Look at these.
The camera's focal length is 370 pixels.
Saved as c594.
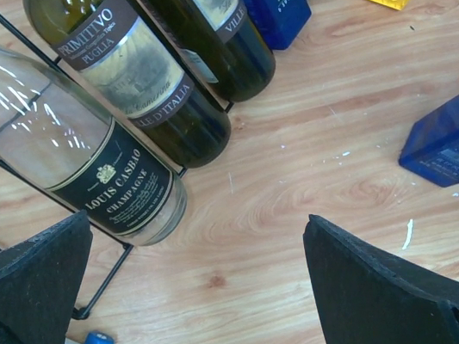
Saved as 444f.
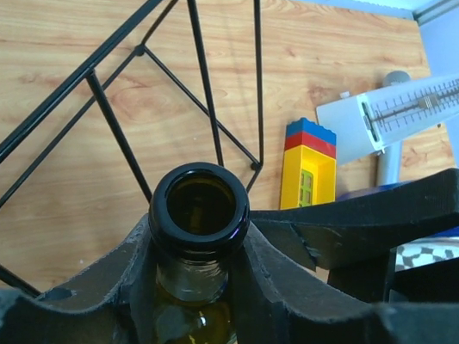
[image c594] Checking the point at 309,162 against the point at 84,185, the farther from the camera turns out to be the point at 309,162.
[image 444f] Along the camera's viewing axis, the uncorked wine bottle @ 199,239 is 0.10 meters out.
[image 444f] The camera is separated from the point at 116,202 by 0.36 meters.
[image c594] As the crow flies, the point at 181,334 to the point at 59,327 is 0.28 meters.
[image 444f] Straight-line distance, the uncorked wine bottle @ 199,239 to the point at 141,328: 0.03 meters.
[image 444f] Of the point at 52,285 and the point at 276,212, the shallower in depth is the point at 276,212.
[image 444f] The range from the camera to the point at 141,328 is 0.08 meters.
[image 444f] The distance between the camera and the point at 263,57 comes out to 0.52 meters.
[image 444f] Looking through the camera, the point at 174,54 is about 0.43 meters away.
